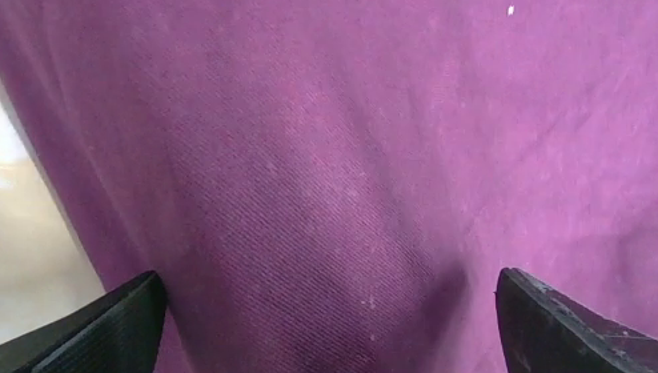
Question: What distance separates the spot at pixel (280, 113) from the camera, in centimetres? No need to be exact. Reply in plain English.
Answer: Measured from the camera, the spot at pixel (280, 113) is 13cm away.

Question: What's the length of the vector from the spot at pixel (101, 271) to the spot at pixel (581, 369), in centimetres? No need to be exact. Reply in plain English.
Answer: The estimated distance from the spot at pixel (581, 369) to the spot at pixel (101, 271) is 12cm.

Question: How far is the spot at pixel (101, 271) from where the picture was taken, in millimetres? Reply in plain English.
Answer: The depth of the spot at pixel (101, 271) is 154mm.

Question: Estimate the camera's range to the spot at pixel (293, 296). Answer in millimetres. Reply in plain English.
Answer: The spot at pixel (293, 296) is at a depth of 124mm.

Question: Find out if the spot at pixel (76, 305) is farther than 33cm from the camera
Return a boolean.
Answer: false

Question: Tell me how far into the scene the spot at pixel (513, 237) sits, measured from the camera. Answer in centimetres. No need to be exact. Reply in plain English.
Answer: Measured from the camera, the spot at pixel (513, 237) is 19cm away.

